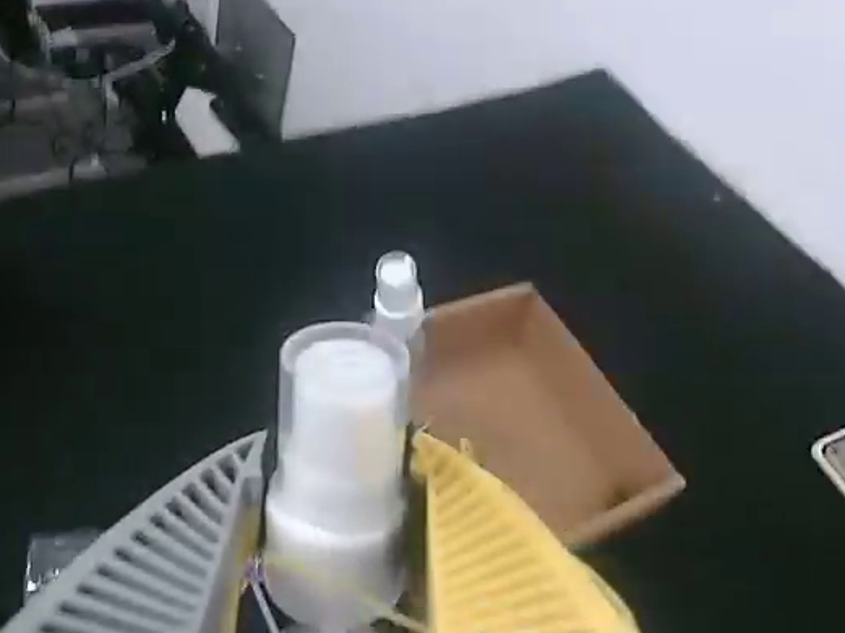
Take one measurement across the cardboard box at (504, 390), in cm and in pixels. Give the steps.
True size ~ 16.6 cm
Edges: (441, 307), (613, 531)
Apparent size = sqrt((613 - 441)**2 + (531 - 307)**2) = 282 px
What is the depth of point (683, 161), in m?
0.712
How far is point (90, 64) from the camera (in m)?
1.738
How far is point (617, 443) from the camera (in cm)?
44.6
